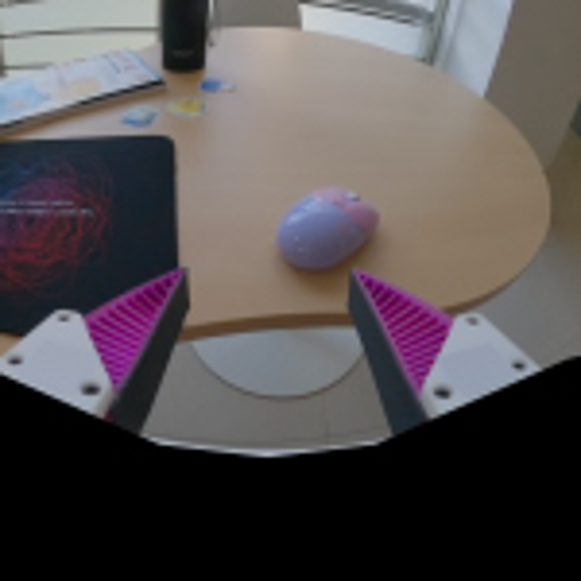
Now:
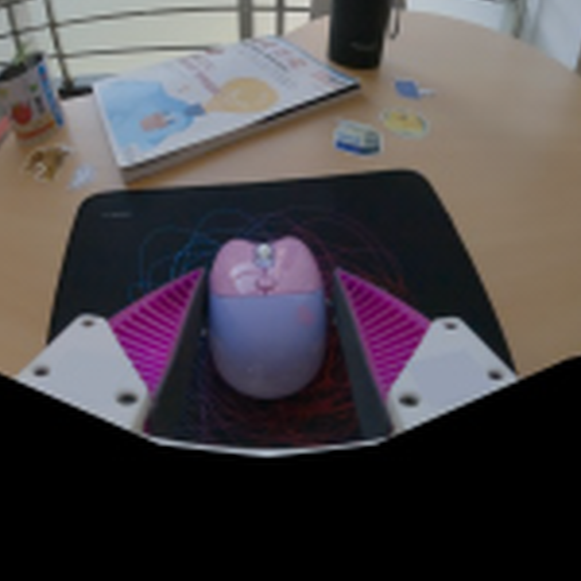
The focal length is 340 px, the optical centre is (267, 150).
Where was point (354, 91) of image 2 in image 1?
[159, 85]
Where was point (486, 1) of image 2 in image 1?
[402, 25]
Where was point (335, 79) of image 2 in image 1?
[147, 77]
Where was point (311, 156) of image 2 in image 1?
[101, 126]
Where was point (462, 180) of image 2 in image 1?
[209, 145]
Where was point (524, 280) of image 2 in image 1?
[226, 219]
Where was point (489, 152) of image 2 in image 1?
[256, 129]
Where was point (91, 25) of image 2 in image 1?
[30, 39]
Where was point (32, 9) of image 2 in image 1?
out of view
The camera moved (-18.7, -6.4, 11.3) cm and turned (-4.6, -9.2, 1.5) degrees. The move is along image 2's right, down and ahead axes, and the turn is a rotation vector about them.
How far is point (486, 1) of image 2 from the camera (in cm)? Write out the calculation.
Same point in image 1: (402, 25)
Lens distortion: too large to triangulate
Estimated depth ~ 143.1 cm
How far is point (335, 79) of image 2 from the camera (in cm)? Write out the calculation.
Same point in image 1: (147, 77)
Lens distortion: too large to triangulate
Estimated depth ~ 39.8 cm
